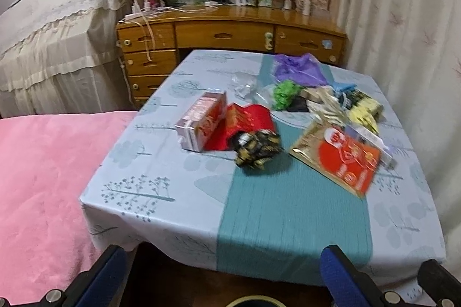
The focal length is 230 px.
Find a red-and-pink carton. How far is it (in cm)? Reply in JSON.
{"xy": [201, 120], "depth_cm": 37.0}
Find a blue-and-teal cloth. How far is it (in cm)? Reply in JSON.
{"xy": [293, 225], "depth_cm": 30.5}
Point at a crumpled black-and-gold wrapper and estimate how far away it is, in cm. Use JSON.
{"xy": [257, 146], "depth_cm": 32.8}
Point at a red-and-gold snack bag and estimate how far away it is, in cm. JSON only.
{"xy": [341, 158], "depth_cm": 35.8}
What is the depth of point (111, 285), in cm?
9.1
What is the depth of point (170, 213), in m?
0.320
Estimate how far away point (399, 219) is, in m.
0.297
